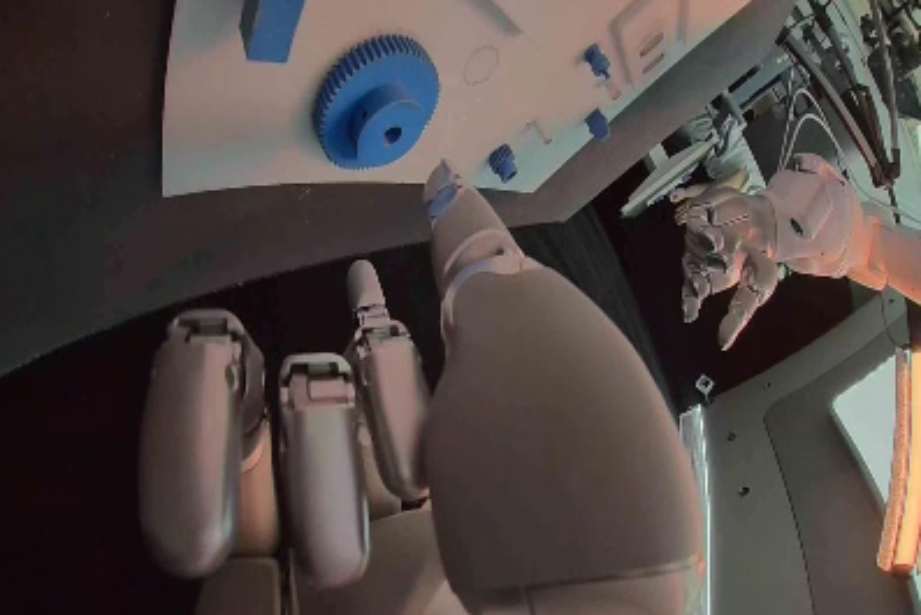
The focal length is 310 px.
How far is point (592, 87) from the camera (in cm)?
22.3
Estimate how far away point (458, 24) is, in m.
0.117
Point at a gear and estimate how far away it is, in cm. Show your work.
Position in the image: (376, 100)
Edges: (325, 153), (425, 53)
Size in pixels = sqrt((425 - 325)**2 + (153 - 53)**2) = 141 px
Real size ~ 5.6 cm
Depth = focal length * real size / size in pixels = 310 * 5.6 / 141 = 12.3 cm
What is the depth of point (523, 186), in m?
0.360
